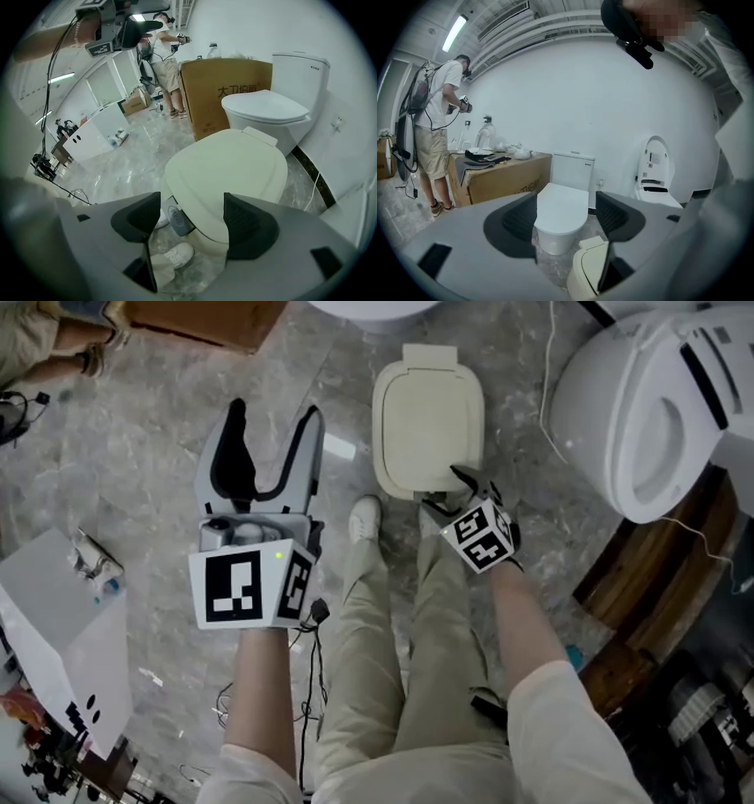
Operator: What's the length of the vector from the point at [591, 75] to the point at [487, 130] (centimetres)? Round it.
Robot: 154 cm
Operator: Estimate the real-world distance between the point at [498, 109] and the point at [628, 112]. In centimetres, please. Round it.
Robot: 189 cm
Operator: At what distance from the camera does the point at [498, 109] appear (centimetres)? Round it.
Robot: 121 cm
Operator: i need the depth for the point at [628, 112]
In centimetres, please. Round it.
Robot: 79 cm
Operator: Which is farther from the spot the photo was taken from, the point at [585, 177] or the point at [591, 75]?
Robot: the point at [591, 75]
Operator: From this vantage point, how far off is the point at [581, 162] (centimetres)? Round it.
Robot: 71 cm
